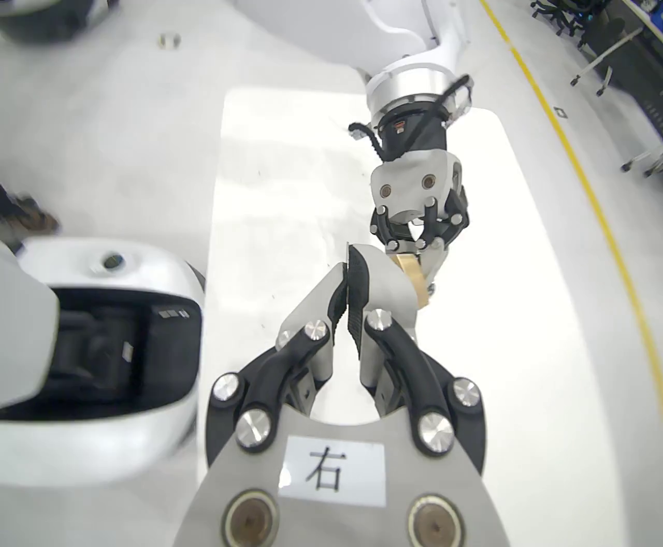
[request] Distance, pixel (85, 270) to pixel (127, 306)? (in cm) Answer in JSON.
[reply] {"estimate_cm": 14.7}
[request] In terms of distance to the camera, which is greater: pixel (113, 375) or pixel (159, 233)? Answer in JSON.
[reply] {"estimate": "pixel (159, 233)"}
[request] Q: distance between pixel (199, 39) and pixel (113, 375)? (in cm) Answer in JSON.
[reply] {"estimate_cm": 199.2}
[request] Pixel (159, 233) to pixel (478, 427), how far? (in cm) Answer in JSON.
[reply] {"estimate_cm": 128.7}
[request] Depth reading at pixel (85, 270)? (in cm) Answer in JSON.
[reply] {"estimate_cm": 58.1}
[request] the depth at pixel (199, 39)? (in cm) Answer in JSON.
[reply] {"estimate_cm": 148.0}
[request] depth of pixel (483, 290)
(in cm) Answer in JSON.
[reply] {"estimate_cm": 39.4}
